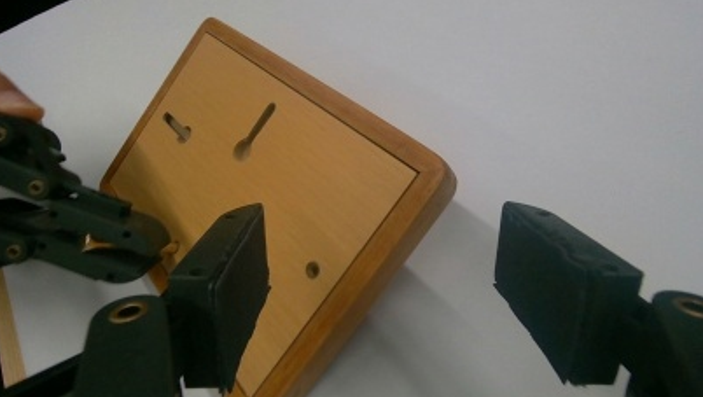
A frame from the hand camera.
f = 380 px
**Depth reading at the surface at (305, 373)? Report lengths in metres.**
Approx. 0.141 m

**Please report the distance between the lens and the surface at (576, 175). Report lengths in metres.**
Approx. 0.203 m

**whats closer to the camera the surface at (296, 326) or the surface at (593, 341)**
The surface at (593, 341)

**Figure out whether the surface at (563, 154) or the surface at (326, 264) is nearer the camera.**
The surface at (326, 264)

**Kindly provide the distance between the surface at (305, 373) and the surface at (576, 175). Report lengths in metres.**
Approx. 0.170 m

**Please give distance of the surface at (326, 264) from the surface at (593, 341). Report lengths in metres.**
Approx. 0.091 m

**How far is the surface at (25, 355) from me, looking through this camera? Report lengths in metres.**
Approx. 0.186 m

